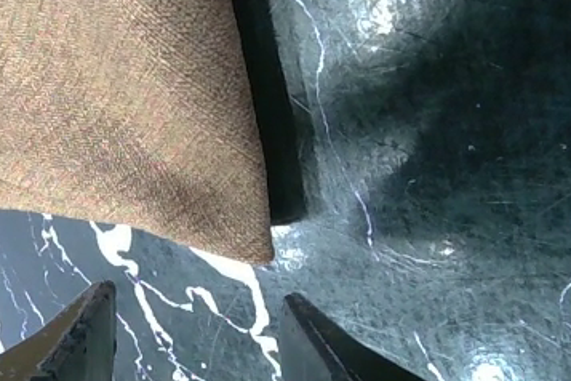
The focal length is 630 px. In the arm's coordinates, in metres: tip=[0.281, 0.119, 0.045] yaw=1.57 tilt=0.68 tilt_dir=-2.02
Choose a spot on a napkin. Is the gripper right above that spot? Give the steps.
Napkin: pixel (82, 53)
Where the gripper would land: (235, 260)
Offset right in the picture ~ -0.048 m
Offset up in the picture ~ 0.045 m
Picture right, in the arm's axes = (cos(yaw), sin(yaw)) = (cos(1.57), sin(1.57)) = (0.001, 1.000)
Picture up, in the arm's axes = (-sin(yaw), cos(yaw)) = (-1.000, 0.001)
Move = offset right * picture right + offset up * picture up = -0.048 * (0.001, 1.000) + 0.045 * (-1.000, 0.001) = (-0.045, -0.048) m
Target = tip + move = (0.281, 0.119) + (-0.045, -0.048) = (0.236, 0.071) m
Length of the move = sqrt((-0.045)**2 + (-0.048)**2) = 0.066 m
Lined up (within 0.02 m)? 0.066 >= 0.02, so no
